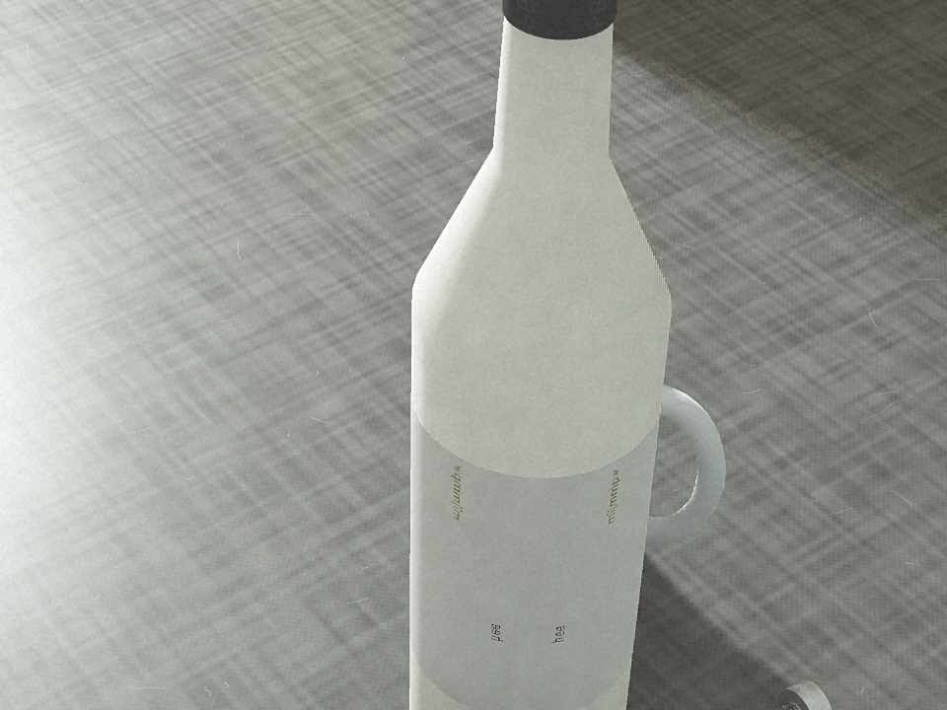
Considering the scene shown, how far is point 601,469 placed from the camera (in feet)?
1.964

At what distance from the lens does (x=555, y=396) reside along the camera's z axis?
1.881 feet

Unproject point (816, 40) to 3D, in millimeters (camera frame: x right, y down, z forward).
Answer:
(176, -161, 1053)

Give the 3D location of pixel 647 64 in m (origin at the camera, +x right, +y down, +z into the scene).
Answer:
(0.088, -0.146, 1.033)

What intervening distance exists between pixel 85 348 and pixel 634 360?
13.77 inches

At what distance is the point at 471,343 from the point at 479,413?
0.023 metres

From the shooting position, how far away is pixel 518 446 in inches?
23.10

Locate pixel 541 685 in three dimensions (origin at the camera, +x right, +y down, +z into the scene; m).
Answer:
(0.022, 0.106, 0.656)

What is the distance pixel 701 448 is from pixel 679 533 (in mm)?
44

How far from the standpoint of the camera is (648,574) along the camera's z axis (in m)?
0.770

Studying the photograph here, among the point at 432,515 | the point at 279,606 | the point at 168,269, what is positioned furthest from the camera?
the point at 168,269

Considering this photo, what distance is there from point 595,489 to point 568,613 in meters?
0.053

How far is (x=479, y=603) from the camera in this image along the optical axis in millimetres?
635

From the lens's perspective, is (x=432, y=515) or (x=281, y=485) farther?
(x=281, y=485)

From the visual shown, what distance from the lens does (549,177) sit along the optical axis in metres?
0.551

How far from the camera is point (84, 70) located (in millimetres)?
1016

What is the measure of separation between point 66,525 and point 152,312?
0.128 metres

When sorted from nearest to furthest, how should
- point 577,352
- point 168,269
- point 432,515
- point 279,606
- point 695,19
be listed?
point 577,352, point 432,515, point 279,606, point 168,269, point 695,19

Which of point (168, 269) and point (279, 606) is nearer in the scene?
point (279, 606)

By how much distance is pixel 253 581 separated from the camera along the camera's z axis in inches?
30.03

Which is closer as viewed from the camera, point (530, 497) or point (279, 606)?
point (530, 497)

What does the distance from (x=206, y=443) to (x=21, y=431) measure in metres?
0.075

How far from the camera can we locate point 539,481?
23.43 inches
